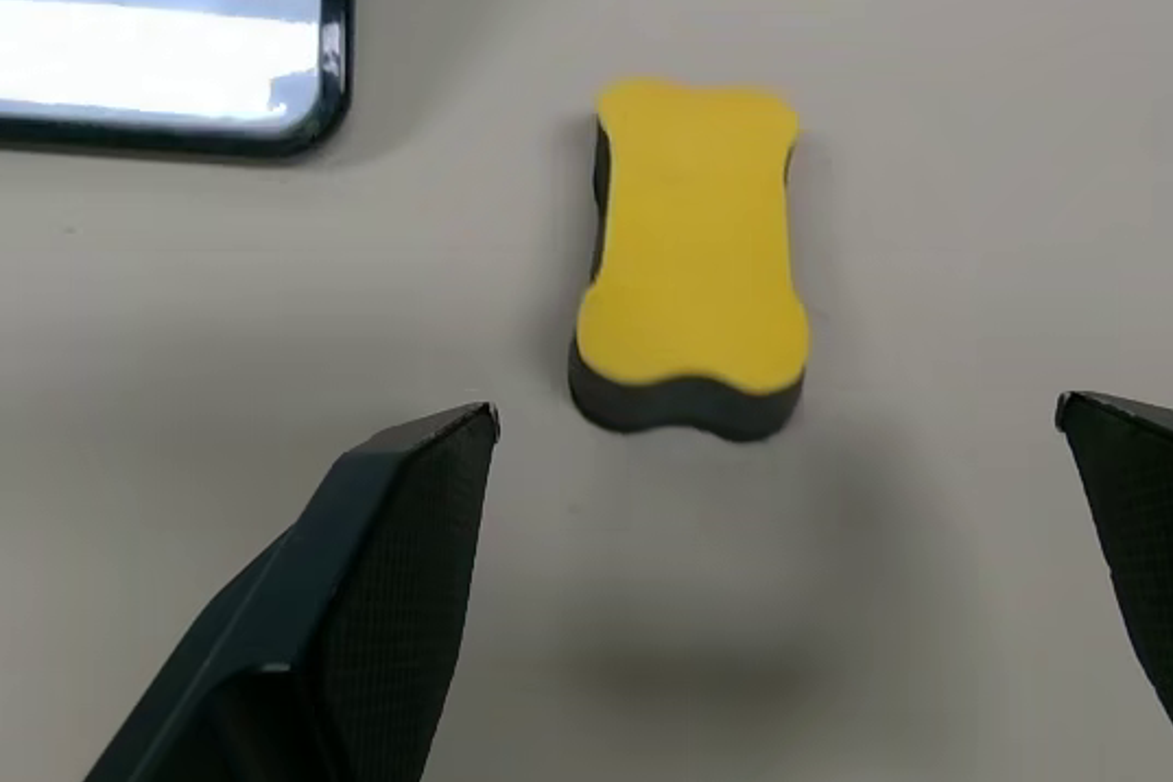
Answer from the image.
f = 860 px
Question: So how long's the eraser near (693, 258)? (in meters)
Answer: approximately 0.056 m

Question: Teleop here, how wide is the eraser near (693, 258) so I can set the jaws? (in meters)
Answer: approximately 0.030 m

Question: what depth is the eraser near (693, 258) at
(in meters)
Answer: approximately 0.129 m

